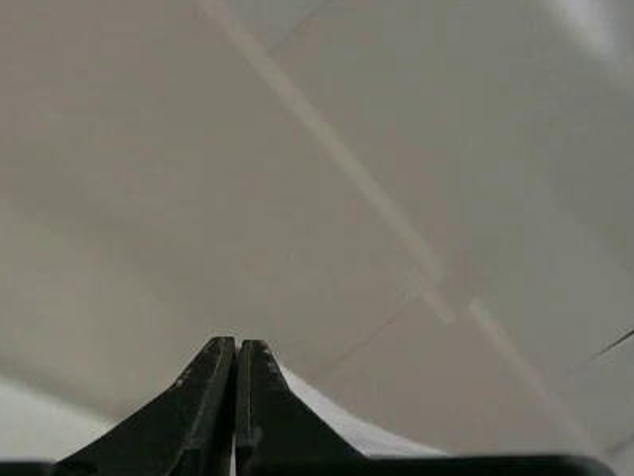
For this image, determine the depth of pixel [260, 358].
about 12.4 cm
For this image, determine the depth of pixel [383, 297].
about 107.1 cm
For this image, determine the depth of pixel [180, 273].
about 86.3 cm
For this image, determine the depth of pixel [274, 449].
about 7.9 cm
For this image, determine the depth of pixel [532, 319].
about 129.9 cm
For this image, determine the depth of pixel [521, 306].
about 125.4 cm
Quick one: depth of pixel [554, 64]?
about 92.3 cm
